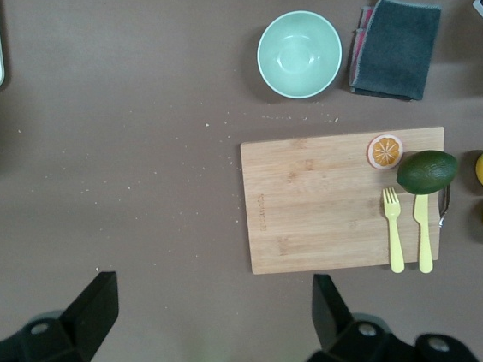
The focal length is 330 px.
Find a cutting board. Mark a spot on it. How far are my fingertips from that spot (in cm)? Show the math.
Where the fingertips would meet: pixel (218, 282), depth ≈ 16.4 cm
Cutting board: pixel (341, 198), depth ≈ 55.2 cm
Forward = object depth − fingertip depth = 55.2 − 16.4 = 38.8 cm
Right of the fingertips ≈ 17.9 cm
Down from the fingertips ≈ 0.1 cm
Distance = √(forward² + right² + down²) = √(38.8² + 17.9² + 0.1²) = 42.7 cm
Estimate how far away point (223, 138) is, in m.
0.55
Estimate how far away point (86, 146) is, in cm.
55.9
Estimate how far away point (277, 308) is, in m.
0.62
